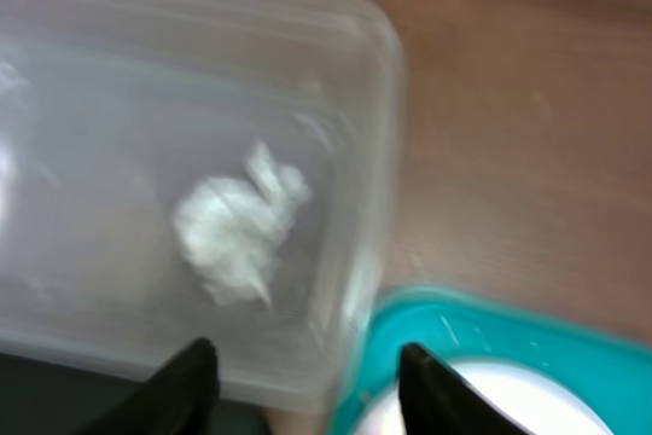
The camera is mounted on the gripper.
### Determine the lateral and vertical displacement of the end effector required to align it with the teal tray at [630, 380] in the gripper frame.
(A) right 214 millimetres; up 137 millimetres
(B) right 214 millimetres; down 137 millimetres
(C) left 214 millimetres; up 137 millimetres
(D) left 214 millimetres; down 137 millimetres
B

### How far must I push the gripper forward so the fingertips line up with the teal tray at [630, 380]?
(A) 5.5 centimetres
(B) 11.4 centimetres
B

